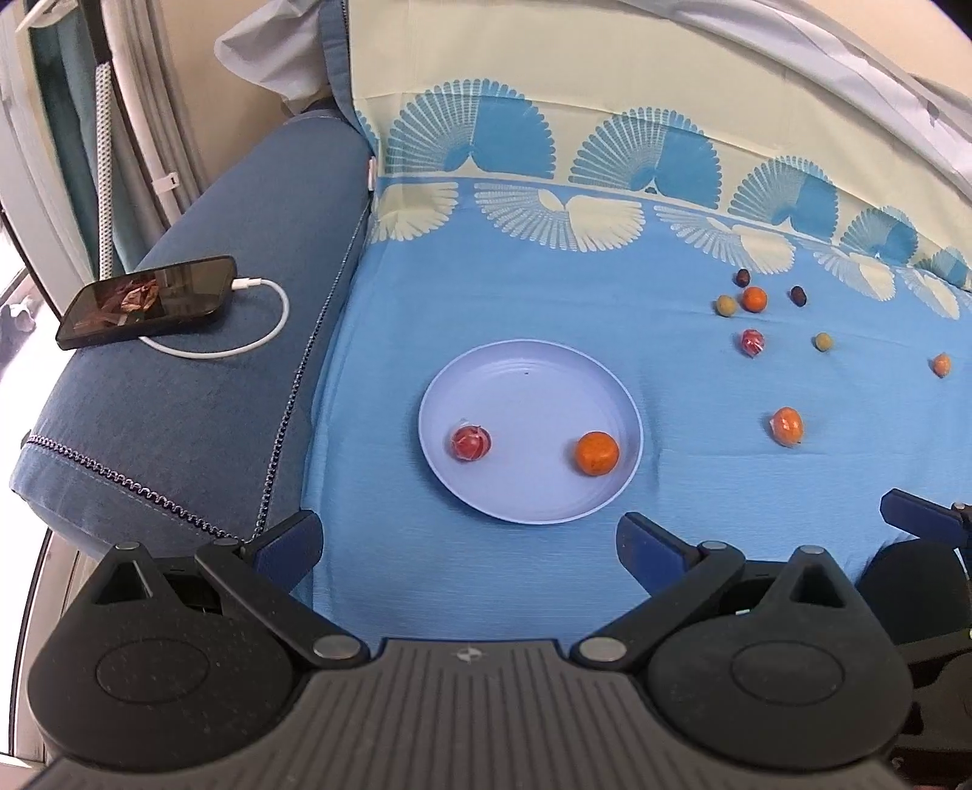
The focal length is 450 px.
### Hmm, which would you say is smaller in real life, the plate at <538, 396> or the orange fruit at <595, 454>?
The orange fruit.

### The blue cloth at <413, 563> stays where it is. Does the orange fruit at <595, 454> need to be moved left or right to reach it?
Left.

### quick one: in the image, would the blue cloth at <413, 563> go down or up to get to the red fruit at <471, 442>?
Up.

